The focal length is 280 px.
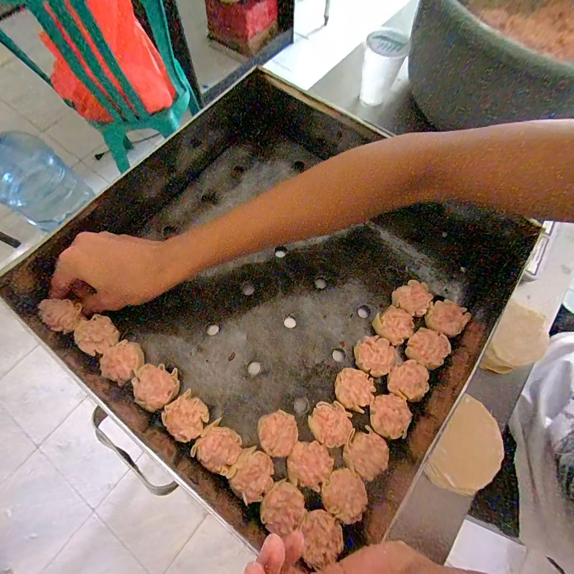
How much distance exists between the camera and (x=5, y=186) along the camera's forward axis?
1.150 metres

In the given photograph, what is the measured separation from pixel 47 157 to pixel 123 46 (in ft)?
2.102

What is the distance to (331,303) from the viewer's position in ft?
1.183

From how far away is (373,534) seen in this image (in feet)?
0.838

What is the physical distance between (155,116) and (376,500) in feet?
4.185

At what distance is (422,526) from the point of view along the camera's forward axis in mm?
296

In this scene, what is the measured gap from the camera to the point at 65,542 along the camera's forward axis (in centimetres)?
101.3

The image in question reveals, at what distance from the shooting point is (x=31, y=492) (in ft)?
3.407

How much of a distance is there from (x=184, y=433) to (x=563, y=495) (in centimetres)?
40.6

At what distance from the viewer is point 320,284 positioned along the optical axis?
0.371m

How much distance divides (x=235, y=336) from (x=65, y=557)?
1.309 m

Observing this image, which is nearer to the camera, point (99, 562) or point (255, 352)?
point (255, 352)

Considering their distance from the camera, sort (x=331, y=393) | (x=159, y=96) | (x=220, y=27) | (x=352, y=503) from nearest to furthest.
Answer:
(x=352, y=503), (x=331, y=393), (x=159, y=96), (x=220, y=27)

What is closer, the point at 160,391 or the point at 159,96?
the point at 160,391

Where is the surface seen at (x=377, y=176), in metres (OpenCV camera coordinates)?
(0.096, -0.118, 0.304)

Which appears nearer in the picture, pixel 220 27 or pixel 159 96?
pixel 159 96

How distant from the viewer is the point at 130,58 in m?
0.864

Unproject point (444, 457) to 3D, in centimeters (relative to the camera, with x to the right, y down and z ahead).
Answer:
(16.8, 18.2, 30.4)

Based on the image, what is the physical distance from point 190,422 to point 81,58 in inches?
40.85

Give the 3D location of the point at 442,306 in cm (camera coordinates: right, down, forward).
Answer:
(18.2, 2.2, 33.2)

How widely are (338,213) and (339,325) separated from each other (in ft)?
0.451

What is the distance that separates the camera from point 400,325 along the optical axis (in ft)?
1.052

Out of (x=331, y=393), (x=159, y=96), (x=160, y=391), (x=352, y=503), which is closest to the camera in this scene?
(x=352, y=503)
